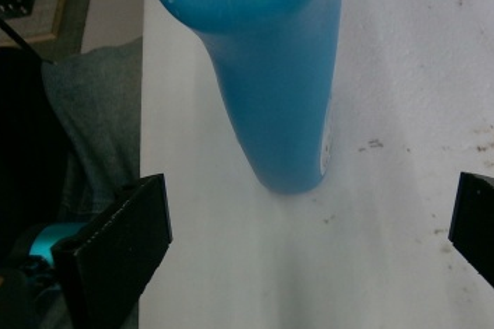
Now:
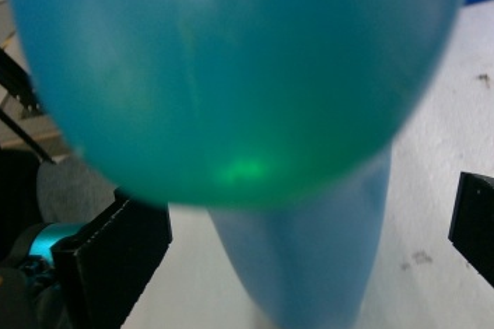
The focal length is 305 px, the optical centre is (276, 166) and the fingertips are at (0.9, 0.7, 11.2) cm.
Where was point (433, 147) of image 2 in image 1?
[400, 57]
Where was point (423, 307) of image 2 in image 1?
[370, 177]
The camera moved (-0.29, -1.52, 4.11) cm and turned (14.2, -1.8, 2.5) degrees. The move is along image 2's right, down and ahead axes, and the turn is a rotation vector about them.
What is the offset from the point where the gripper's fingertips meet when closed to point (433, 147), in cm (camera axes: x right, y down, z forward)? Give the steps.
In image 1: (400, 57)
Lens distortion: small
Without the rotation = (400, 57) rotated by (-14.2, 1.8, -2.5) degrees = (401, 131)
Shift in x = 401 - 433 = -32 px
Pixels from centre = 401 - 276 = 125 px
Depth = (focal length · move right - pixels from centre · move ahead) / shift = (305 · (-0.29) - 125 · 4.11) / (-32) = (-88.45 - 513.75) / (-32) = -602.2 / (-32) = 18.8 cm
Right of the camera = (x - centre x) · depth / focal length = (433 - 276) · 18.8 / 305 = 9.7 cm
Down from the camera = (y - centre y) · depth / focal length = (147 - 166) · 18.8 / 305 = -1.2 cm
From the fingertips = (right, down, depth) - fingertips = (9.7, -1.2, 18.8) - (0.9, 0.7, 11.2) = (8.8, -1.9, 7.6) cm
Between the fingers? no
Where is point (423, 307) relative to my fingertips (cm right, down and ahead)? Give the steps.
In image 1: (370, 177)
Lens distortion: small
Without the rotation = (370, 177) rotated by (-14.2, 1.8, -2.5) degrees = (387, 251)
Shift in y = 251 - 307 = -56 px
Pixels from centre = 251 - 166 = 85 px
Depth = (focal length · move down - pixels from centre · move ahead) / shift = (305 · (-1.52) - 85 · 4.11) / (-56) = (-463.6 - 349.35) / (-56) = -812.95 / (-56) = 14.5 cm
Right of the camera = (x - centre x) · depth / focal length = (423 - 276) · 14.5 / 305 = 7.0 cm
Down from the camera = (y - centre y) · depth / focal length = (307 - 166) · 14.5 / 305 = 6.7 cm
From the fingertips = (right, down, depth) - fingertips = (7.0, 6.7, 14.5) - (0.9, 0.7, 11.2) = (6.1, 6.0, 3.3) cm
Between the fingers? no
